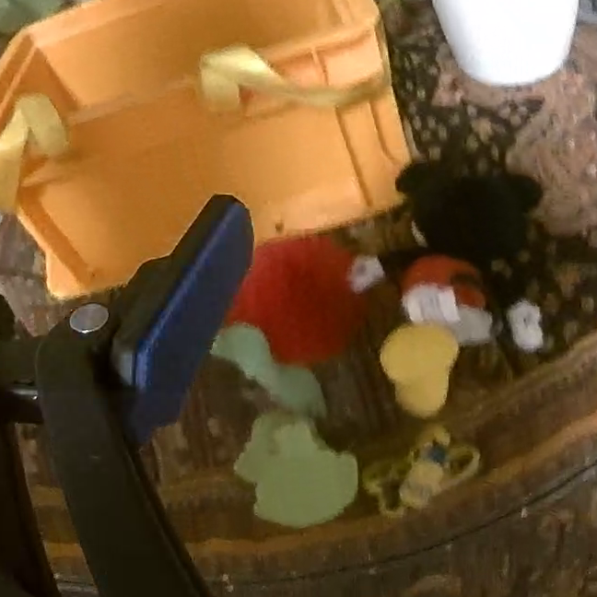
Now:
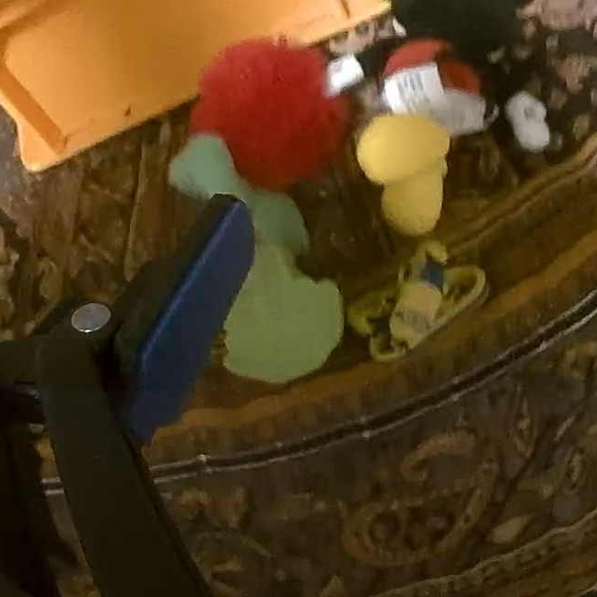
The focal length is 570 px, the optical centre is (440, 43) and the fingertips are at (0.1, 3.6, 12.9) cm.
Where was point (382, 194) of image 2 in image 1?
[397, 386]
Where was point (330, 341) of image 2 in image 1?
[345, 498]
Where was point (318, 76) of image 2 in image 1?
[344, 274]
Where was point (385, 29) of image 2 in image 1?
[402, 225]
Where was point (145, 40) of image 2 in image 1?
[179, 209]
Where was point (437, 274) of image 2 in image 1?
[440, 455]
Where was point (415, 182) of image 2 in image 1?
[426, 379]
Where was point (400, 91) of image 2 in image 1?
[419, 307]
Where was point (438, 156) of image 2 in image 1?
[447, 359]
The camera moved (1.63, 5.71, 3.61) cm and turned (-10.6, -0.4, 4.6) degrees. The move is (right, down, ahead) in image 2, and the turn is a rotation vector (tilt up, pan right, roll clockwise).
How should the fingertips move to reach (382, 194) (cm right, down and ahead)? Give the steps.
Match in image 1: (397, 386)
Lens distortion: too large to triangulate
Depth ≈ 23.6 cm
Right of the camera ≈ -2.5 cm
Down from the camera ≈ 6.5 cm
Offset = (right, down, depth) − fingertips = (-2.5, 6.5, 23.6) − (0.1, 3.6, 12.9) = (-2.6, 2.9, 10.7) cm
Between the fingers? no
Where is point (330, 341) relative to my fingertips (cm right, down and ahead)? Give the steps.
Match in image 1: (345, 498)
Lens distortion: large, but it has little effect on this depth
Without the rotation = (345, 498) rotated by (10.6, 0.4, -4.6) degrees = (388, 351)
Parallax in x = 388 − 330 = 58 px
Pixels from centre = 388 − 440 = -52 px
Depth = (focal length × move right − pixels from centre × move ahead) ÷ parallax = (570 × 1.63 − (-52) × 3.61) ÷ 58 = (929.1 − (-187.72)) ÷ 58 = 1116.82 ÷ 58 = 19.3 cm
Right of the camera ≈ -4.2 cm
Down from the camera ≈ 11.4 cm
Offset = (right, down, depth) − fingertips = (-4.2, 11.4, 19.3) − (0.1, 3.6, 12.9) = (-4.3, 7.8, 6.4) cm
Between the fingers? no
